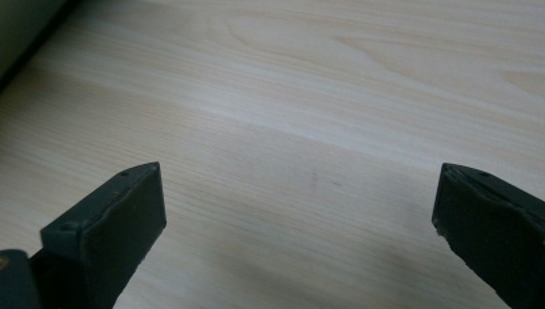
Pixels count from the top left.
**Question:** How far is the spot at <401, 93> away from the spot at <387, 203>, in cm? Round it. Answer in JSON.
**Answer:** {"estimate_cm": 6}

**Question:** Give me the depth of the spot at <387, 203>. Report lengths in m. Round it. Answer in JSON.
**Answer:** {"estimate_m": 0.12}

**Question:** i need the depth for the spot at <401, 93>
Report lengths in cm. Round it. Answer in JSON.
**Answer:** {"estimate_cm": 15}

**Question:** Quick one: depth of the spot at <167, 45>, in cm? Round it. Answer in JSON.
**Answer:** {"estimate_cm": 18}

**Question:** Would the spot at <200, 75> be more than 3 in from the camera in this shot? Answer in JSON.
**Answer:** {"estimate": true}

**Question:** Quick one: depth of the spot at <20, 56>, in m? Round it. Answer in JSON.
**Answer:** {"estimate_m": 0.18}

